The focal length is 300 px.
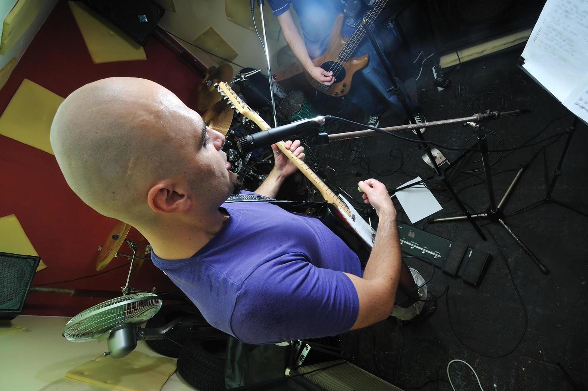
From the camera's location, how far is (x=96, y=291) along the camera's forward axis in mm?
2506

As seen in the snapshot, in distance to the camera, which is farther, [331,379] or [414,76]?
[414,76]

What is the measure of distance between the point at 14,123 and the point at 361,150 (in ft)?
9.55

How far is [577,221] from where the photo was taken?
6.66 ft

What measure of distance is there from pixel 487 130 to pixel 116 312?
9.40 ft

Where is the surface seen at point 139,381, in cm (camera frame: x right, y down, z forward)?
(-96, 116, 187)

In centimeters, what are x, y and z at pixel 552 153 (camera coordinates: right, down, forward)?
(192, -31, 223)

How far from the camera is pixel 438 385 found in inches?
84.6

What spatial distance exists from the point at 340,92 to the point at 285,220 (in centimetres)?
204

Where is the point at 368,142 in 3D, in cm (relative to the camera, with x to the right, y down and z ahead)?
(78, -56, 317)

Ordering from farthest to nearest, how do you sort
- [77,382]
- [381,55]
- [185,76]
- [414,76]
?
[185,76] → [414,76] → [381,55] → [77,382]

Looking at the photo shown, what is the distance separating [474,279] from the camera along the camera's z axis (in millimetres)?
2193

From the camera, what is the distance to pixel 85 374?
1687mm

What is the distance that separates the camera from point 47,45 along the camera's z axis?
2434 millimetres

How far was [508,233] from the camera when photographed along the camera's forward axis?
7.24ft

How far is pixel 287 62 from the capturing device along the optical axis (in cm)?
359

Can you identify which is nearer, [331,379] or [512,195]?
[331,379]

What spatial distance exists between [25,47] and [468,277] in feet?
12.2

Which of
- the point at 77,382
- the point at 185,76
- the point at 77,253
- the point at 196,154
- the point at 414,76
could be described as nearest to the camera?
the point at 196,154

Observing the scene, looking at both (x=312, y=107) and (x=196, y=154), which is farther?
(x=312, y=107)

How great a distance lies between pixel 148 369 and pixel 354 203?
217cm

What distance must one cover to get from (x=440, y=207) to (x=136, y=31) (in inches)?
130

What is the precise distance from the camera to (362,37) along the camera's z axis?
263 centimetres
